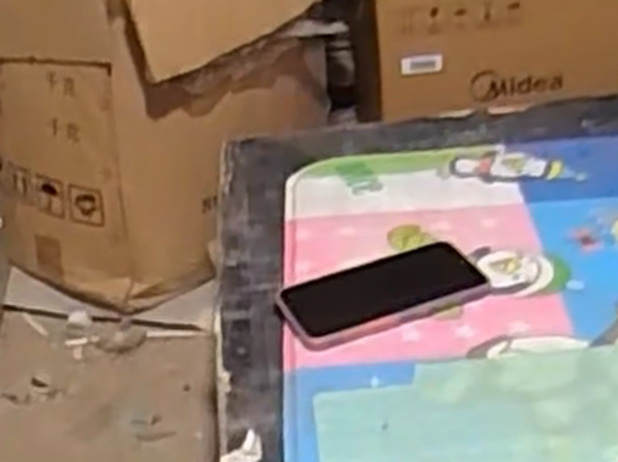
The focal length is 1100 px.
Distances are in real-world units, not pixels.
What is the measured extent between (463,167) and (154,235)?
1.396 feet

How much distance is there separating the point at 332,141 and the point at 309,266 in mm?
238

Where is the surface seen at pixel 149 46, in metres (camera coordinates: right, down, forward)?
(-0.168, -0.194, 1.142)

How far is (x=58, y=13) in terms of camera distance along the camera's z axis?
47.20 inches

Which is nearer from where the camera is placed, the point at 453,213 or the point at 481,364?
the point at 481,364

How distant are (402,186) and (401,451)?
338mm

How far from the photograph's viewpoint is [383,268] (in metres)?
0.879

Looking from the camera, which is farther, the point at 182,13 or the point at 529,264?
the point at 182,13

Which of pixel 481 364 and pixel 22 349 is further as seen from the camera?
pixel 22 349

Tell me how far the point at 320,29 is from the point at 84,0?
287 mm

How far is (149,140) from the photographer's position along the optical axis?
1226mm

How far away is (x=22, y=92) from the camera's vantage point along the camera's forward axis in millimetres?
1279

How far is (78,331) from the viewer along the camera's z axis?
1.340 m

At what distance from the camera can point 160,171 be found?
49.39 inches

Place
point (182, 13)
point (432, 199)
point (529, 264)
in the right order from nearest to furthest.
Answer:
point (529, 264)
point (432, 199)
point (182, 13)

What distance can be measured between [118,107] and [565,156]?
1.602 feet

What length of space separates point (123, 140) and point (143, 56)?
0.109m

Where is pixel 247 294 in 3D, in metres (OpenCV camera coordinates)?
(-0.049, 0.050, 0.884)

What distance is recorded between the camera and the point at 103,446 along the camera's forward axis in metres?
1.177

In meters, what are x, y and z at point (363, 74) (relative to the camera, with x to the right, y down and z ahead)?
(0.086, -0.246, 1.704)

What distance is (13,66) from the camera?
49.85 inches

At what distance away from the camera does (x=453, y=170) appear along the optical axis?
40.24 inches

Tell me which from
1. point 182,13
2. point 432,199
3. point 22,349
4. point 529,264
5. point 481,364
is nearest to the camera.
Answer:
point 481,364
